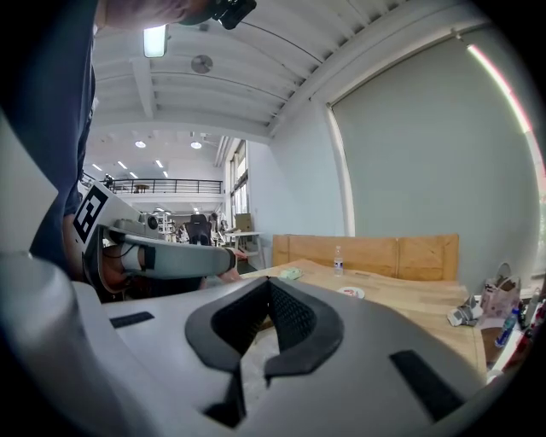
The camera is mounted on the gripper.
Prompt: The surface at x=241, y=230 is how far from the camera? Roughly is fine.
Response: Maybe 281 centimeters.

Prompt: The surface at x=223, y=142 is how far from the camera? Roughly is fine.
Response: Maybe 510 centimeters.

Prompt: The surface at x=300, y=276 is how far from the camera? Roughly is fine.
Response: Maybe 94 centimeters.

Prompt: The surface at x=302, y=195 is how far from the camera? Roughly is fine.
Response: Maybe 156 centimeters.

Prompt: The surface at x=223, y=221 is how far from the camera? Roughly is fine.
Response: Maybe 559 centimeters.

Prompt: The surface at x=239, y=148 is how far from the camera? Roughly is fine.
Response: Maybe 532 centimeters.

